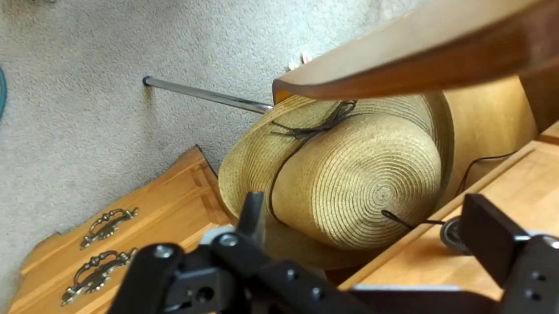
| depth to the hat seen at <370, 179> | 0.391 m. |
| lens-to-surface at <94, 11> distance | 0.696 m. |
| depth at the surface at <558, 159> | 0.272 m. |
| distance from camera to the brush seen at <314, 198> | Not in frame. |
